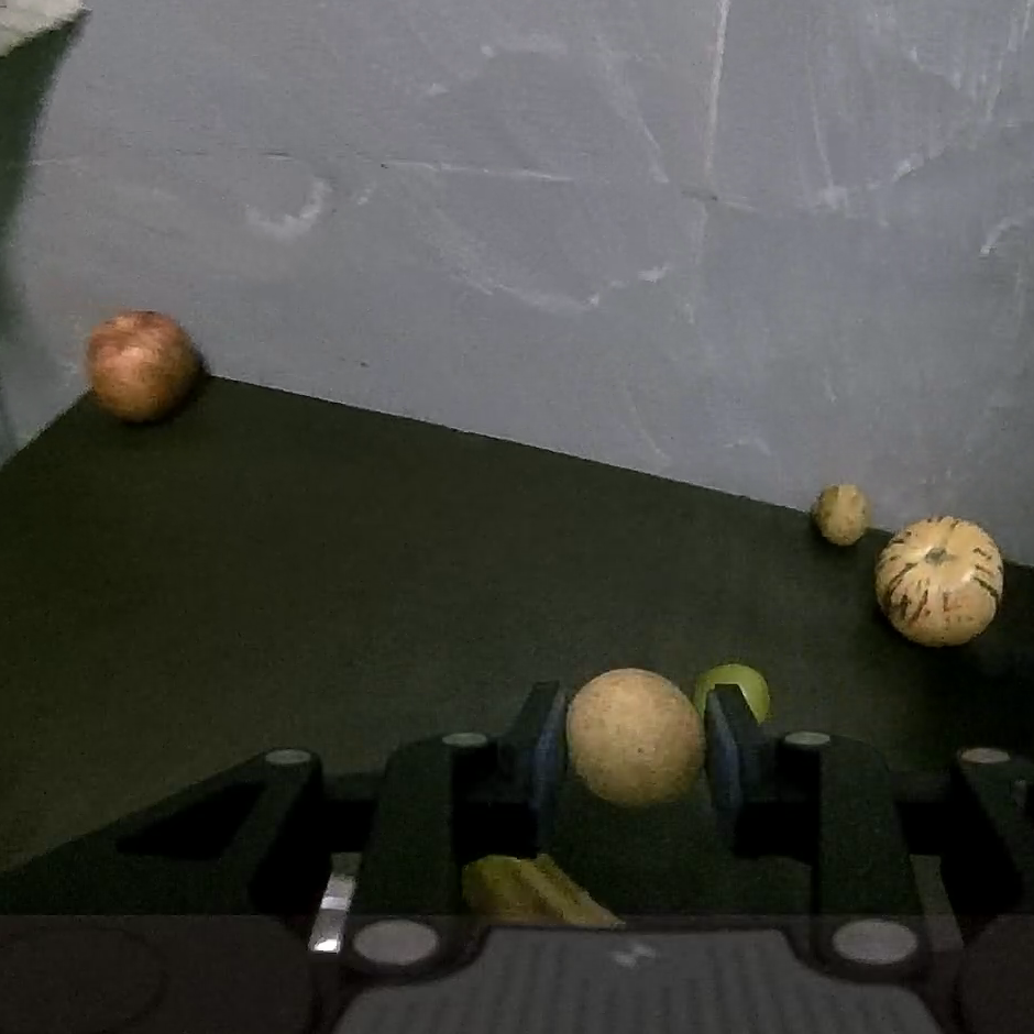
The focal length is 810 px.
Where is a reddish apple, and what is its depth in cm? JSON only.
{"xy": [139, 363], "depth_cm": 37.2}
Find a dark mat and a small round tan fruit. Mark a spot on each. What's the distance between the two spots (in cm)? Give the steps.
Dark mat: pixel (243, 603), depth ≈ 31.9 cm
Small round tan fruit: pixel (633, 736), depth ≈ 13.9 cm
Difference in the image plane ≈ 16.9 cm
Depth difference = 31.9 − 13.9 = 18.0 cm
Straight-line distance = √(difference in the image plane² + depth difference²) = √(16.9² + 18.0²) = 24.7 cm
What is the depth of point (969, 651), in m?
0.326
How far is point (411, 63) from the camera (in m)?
0.294
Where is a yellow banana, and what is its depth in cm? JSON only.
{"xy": [532, 888], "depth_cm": 21.2}
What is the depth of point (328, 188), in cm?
34.2
